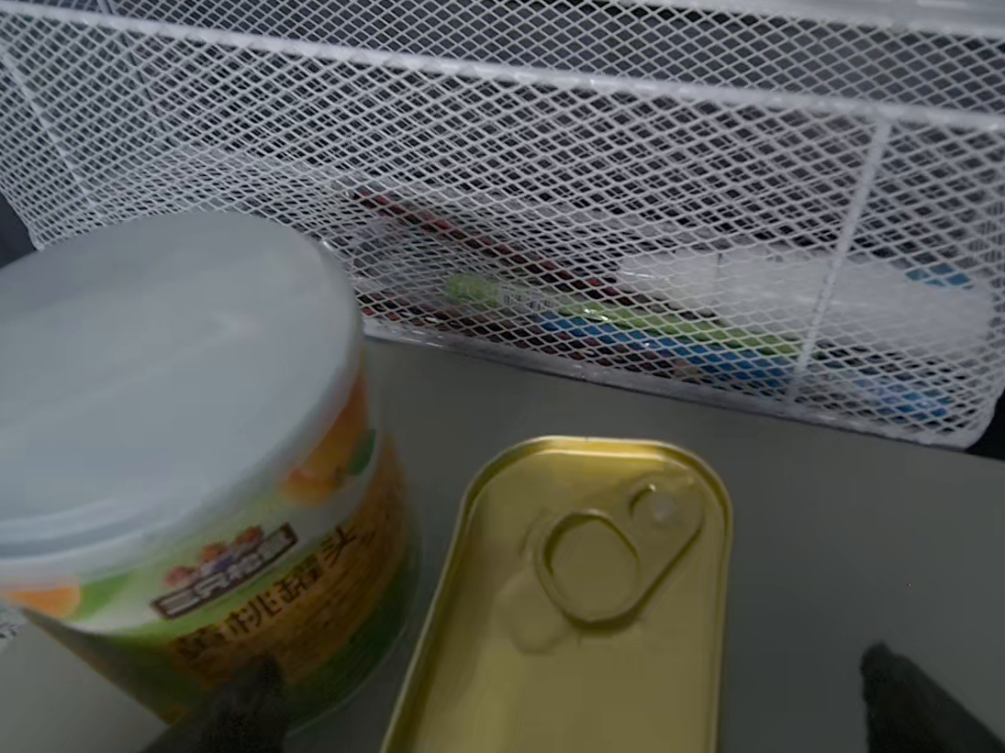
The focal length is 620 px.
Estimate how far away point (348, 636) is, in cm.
13.4
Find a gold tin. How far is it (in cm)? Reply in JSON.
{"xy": [597, 702], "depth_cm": 10.7}
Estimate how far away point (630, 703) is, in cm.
10.6
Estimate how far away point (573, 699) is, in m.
0.108
